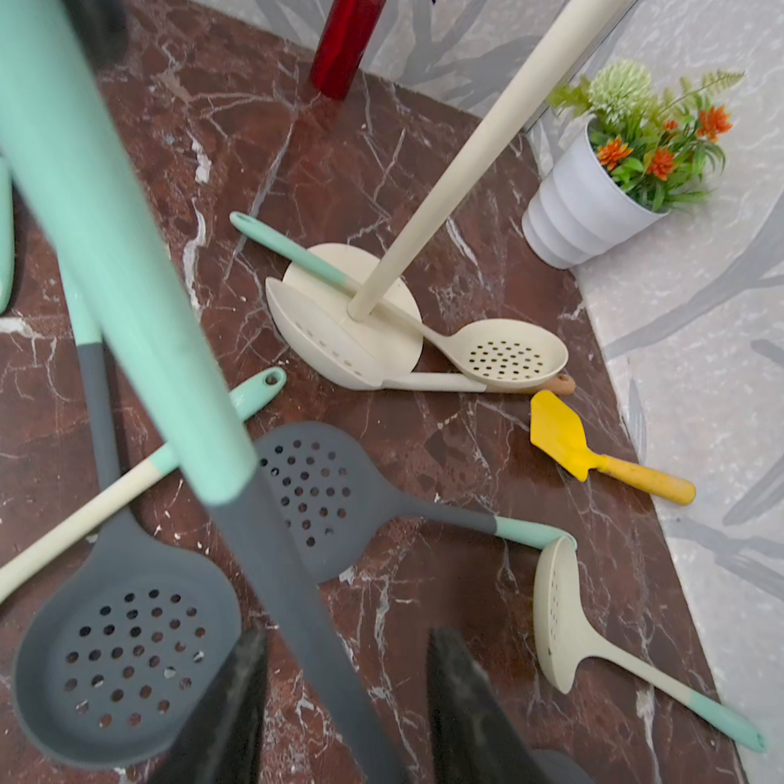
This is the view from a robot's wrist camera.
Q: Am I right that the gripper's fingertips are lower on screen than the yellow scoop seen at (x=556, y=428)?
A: yes
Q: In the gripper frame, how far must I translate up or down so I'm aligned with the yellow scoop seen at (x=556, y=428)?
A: 131 millimetres down
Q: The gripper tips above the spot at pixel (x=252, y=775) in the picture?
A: yes
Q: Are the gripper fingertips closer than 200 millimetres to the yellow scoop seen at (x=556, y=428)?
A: no
